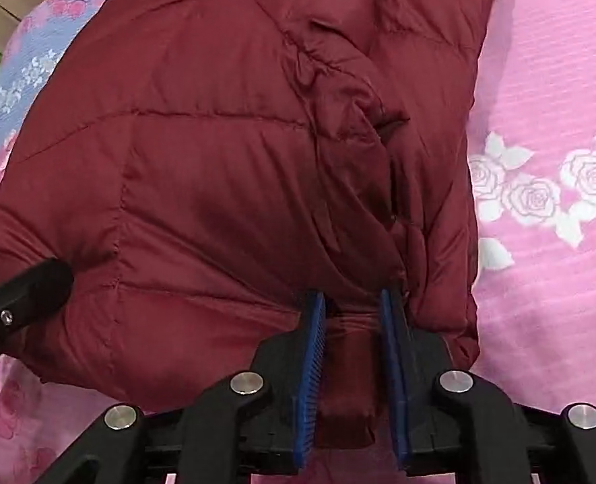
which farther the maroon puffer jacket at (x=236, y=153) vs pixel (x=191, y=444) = maroon puffer jacket at (x=236, y=153)
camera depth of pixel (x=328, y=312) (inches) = 4.7
